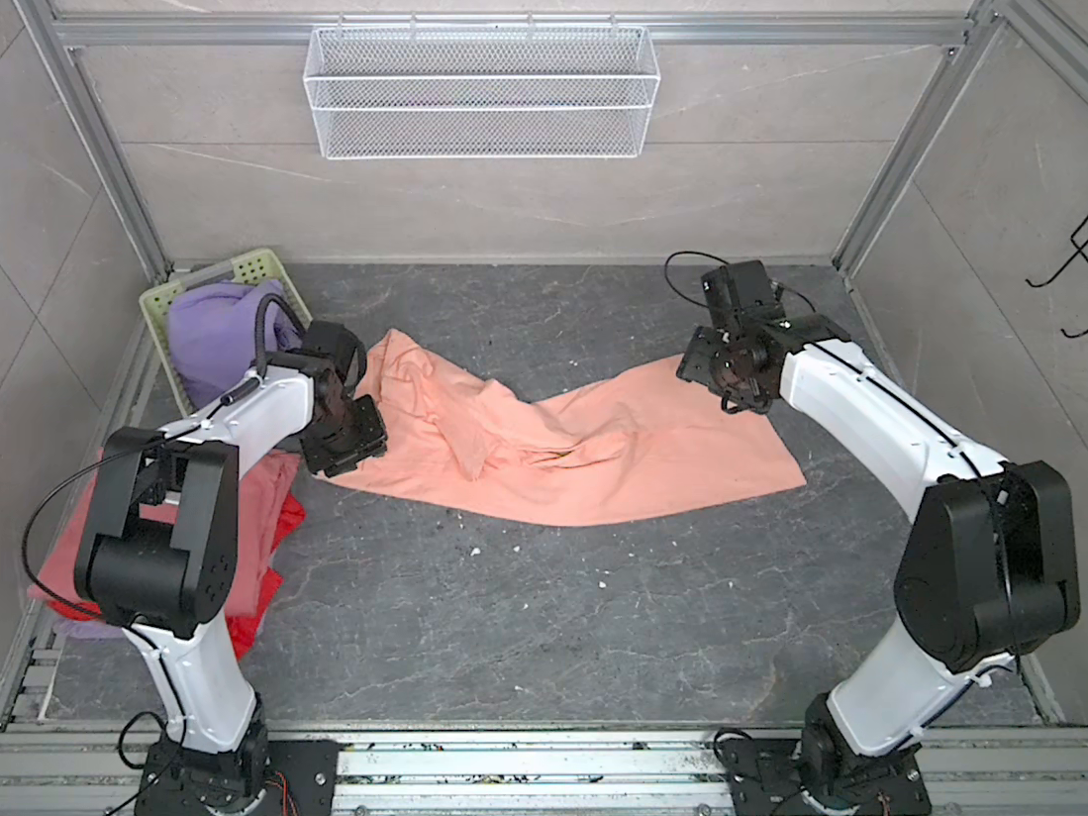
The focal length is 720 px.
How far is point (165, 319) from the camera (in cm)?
109.0
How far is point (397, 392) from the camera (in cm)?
103.9
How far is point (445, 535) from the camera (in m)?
0.926
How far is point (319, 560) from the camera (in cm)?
90.4
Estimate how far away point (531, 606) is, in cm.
86.7
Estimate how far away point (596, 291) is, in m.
1.194
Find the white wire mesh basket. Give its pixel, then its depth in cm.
(376, 101), 95.3 cm
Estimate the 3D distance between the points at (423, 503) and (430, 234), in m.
0.475
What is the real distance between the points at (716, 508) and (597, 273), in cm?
44.3
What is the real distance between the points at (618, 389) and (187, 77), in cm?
75.3
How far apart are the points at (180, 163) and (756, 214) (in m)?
0.927
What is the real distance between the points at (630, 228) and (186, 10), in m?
0.734
